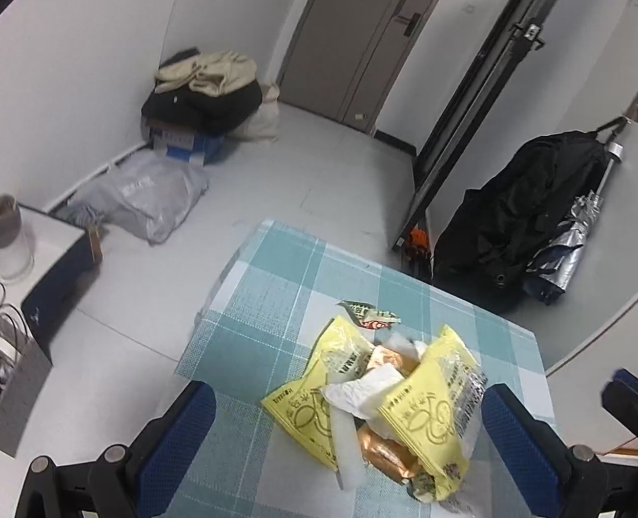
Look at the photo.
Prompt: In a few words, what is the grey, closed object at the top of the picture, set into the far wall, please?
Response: A grey door

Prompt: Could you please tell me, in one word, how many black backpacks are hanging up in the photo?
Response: One

Prompt: Under 2100 mm from the camera, the spot at (385, 200)? Reply YES or NO.
Response: YES

Prompt: What's the z-distance of the spot at (398, 387) from the camera? Report lengths in millimeters.
Response: 198

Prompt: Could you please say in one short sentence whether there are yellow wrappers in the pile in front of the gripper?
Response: Yes, there are yellow wrappers in the pile.

